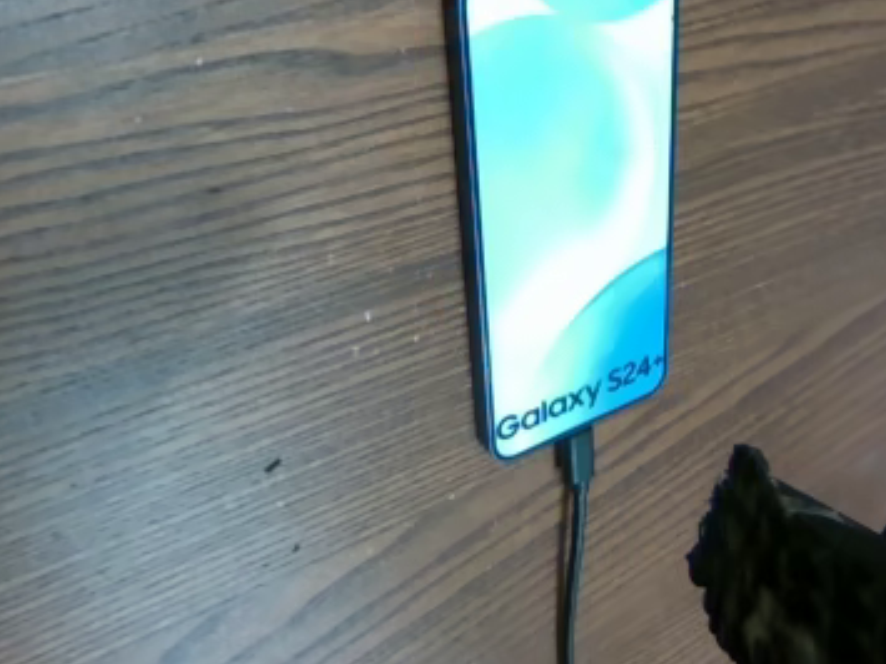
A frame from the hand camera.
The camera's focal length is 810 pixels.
| the phone @ x=560, y=11 offset left or right | 6.1 centimetres right |
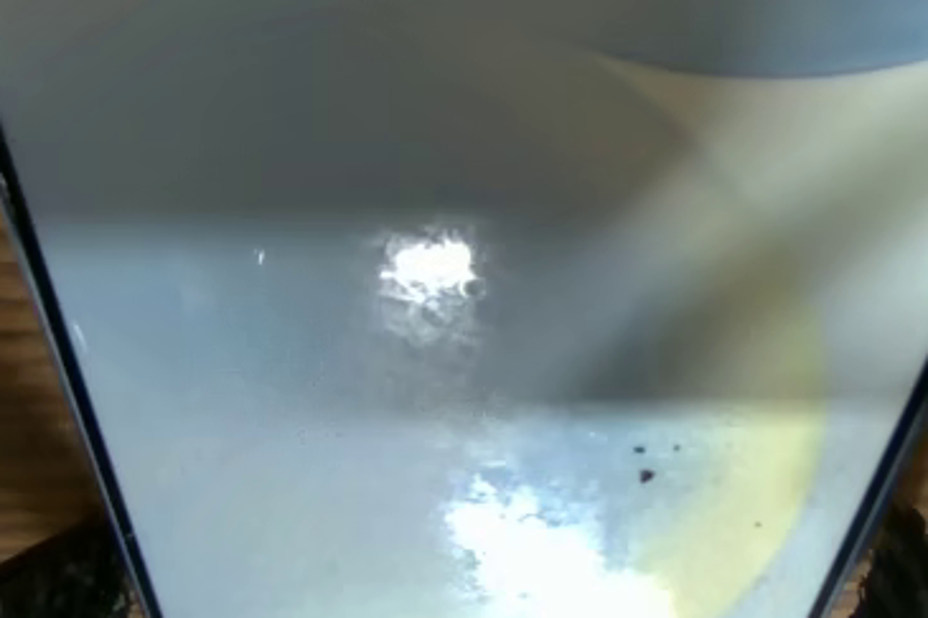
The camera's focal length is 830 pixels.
| the phone @ x=519, y=120 offset left or right | 0.2 centimetres right |
